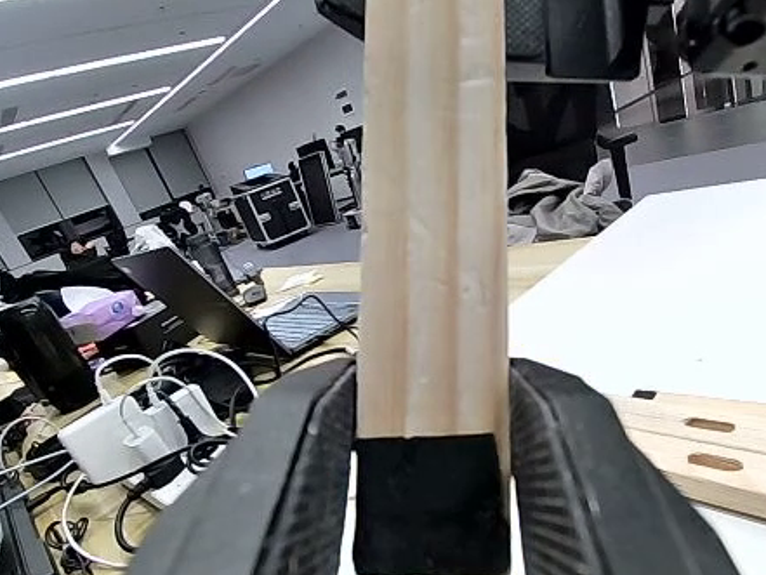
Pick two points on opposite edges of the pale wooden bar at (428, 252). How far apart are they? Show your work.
True size ≈ 2.7 cm
Endpoints: (363, 252), (506, 252)
Size in the image = 506 - 363 = 143 px
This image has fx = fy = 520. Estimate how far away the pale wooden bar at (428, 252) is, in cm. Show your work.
Depth = focal length * true size / size in the image = 520 * 2.7 / 143 = 9.8 cm
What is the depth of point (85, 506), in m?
0.603
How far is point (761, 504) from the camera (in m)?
0.298
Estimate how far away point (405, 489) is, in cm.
9.4
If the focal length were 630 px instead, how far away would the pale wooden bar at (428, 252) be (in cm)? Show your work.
Depth = focal length * true size / size in the image = 630 * 2.7 / 143 = 11.9 cm
